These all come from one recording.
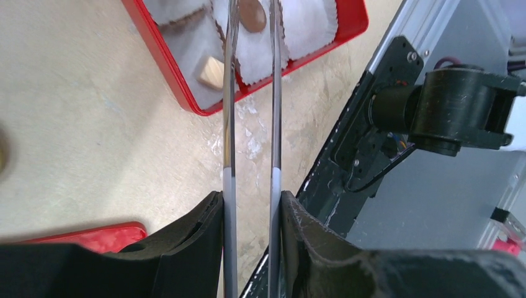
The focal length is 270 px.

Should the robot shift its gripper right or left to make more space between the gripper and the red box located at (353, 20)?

Left

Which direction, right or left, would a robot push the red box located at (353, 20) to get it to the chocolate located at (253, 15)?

Left

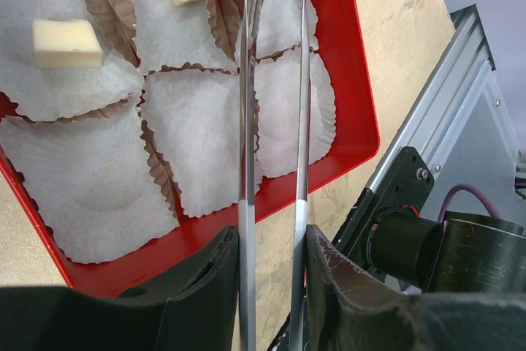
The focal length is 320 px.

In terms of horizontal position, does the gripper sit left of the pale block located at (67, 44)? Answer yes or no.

No

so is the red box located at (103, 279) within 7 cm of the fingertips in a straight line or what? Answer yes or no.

No

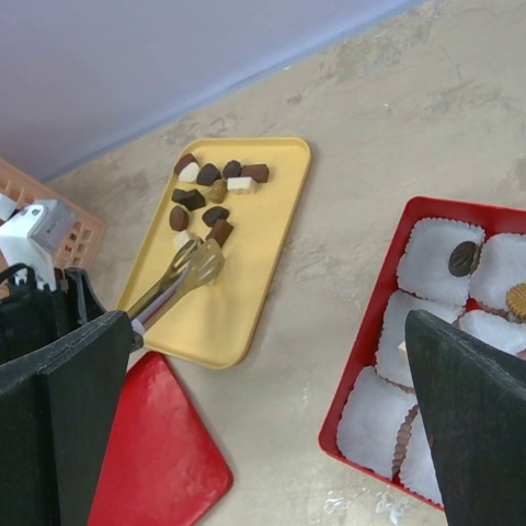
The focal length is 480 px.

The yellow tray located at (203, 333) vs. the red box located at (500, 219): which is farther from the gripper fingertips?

The yellow tray

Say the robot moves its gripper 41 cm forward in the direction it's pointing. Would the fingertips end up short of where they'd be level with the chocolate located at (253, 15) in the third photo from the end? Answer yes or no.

No

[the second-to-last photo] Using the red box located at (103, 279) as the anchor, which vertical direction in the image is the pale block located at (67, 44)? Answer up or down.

Up

